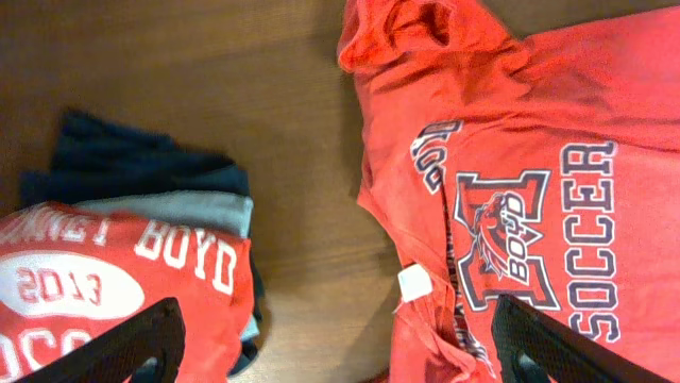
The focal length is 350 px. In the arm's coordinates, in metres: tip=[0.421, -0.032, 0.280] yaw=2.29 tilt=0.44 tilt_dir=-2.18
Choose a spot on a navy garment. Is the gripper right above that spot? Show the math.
Navy garment: pixel (114, 160)
Going straight down, the gripper lands at: (368, 215)
Gap right in the picture ≈ -0.287 m
Gap up in the picture ≈ 0.059 m
Picture right, in the arm's axes = (cos(yaw), sin(yaw)) = (cos(2.29), sin(2.29)) = (-0.659, 0.752)
Picture up, in the arm's axes = (-sin(yaw), cos(yaw)) = (-0.752, -0.659)
Move = gap right · picture right + gap up · picture up = -0.287 · (-0.659, 0.752) + 0.059 · (-0.752, -0.659) = (0.145, -0.255) m
Target = tip + move = (0.421, -0.032) + (0.145, -0.255) = (0.566, -0.287) m
Distance to move = √(0.145² + (-0.255)²) = 0.293 m
Lined up (within 0.02 m)? 0.293 ≥ 0.02, so no
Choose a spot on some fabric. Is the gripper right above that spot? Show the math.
Fabric: pixel (521, 184)
Going straight down, the gripper lands at: (368, 215)
Gap right in the picture ≈ 0.162 m
Gap up in the picture ≈ 0.036 m
Picture right, in the arm's axes = (cos(yaw), sin(yaw)) = (cos(2.29), sin(2.29)) = (-0.659, 0.752)
Picture up, in the arm's axes = (-sin(yaw), cos(yaw)) = (-0.752, -0.659)
Move = gap right · picture right + gap up · picture up = 0.162 · (-0.659, 0.752) + 0.036 · (-0.752, -0.659) = (-0.134, 0.098) m
Target = tip + move = (0.421, -0.032) + (-0.134, 0.098) = (0.287, 0.066) m
Distance to move = √((-0.134)² + 0.098²) = 0.166 m
Lined up (within 0.02 m)? 0.166 ≥ 0.02, so no
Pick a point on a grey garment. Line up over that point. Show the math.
Grey garment: pixel (218, 211)
Going straight down, the gripper lands at: (368, 215)
Gap right in the picture ≈ -0.143 m
Gap up in the picture ≈ 0.007 m
Picture right, in the arm's axes = (cos(yaw), sin(yaw)) = (cos(2.29), sin(2.29)) = (-0.659, 0.752)
Picture up, in the arm's axes = (-sin(yaw), cos(yaw)) = (-0.752, -0.659)
Move = gap right · picture right + gap up · picture up = -0.143 · (-0.659, 0.752) + 0.007 · (-0.752, -0.659) = (0.089, -0.112) m
Target = tip + move = (0.421, -0.032) + (0.089, -0.112) = (0.510, -0.144) m
Distance to move = √(0.089² + (-0.112)²) = 0.143 m
Lined up to begin with (within 0.02 m)? 0.143 ≥ 0.02, so no
